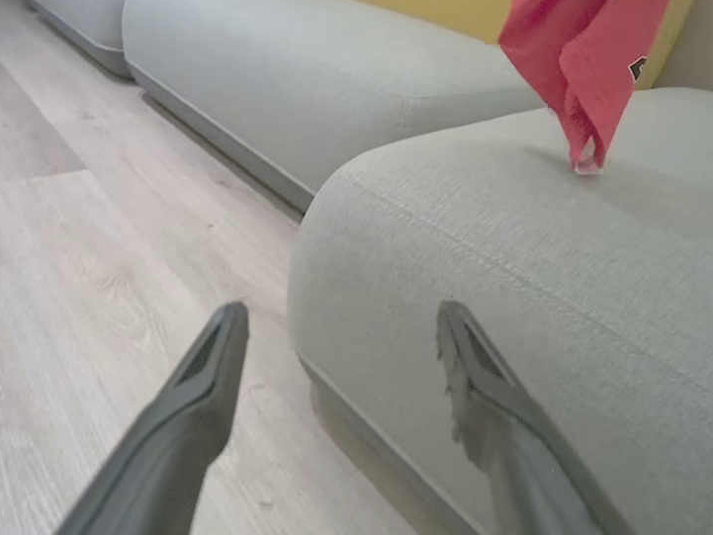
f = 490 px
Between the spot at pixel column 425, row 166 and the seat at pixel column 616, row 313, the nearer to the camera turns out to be the seat at pixel column 616, row 313.
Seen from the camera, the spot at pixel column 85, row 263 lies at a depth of 830mm.
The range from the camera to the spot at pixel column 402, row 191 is 454mm.
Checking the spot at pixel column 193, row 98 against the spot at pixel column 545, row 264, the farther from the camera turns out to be the spot at pixel column 193, row 98.
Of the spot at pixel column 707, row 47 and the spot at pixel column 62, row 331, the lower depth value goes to the spot at pixel column 62, row 331.
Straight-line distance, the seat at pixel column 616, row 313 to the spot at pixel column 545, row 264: 61mm.
